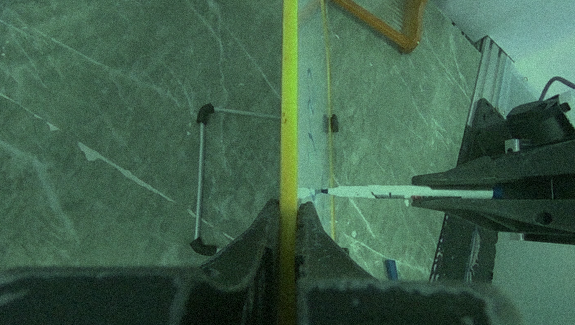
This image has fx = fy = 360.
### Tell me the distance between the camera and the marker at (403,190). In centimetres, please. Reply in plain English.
The marker at (403,190) has a depth from the camera of 25.2 centimetres.

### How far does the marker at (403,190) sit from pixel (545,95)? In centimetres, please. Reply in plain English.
Pixel (545,95) and the marker at (403,190) are 76.3 centimetres apart.

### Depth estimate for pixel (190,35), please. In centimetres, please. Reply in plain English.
The z-distance from the camera to pixel (190,35) is 40.9 centimetres.

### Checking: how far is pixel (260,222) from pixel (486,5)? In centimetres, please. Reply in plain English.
Taking depth into account, pixel (260,222) and pixel (486,5) are 78.5 centimetres apart.

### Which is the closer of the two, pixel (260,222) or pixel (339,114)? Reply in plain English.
Of pixel (260,222) and pixel (339,114), nearest the camera position is pixel (260,222).

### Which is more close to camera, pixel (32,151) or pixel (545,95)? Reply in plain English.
The nearer to the camera, of pixel (32,151) and pixel (545,95), is pixel (32,151).

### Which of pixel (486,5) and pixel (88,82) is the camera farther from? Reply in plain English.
Given pixel (486,5) and pixel (88,82), the farther one from the lens is pixel (486,5).

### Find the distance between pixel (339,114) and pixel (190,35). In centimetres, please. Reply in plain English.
A straight line from pixel (339,114) to pixel (190,35) would be 20.8 centimetres long.

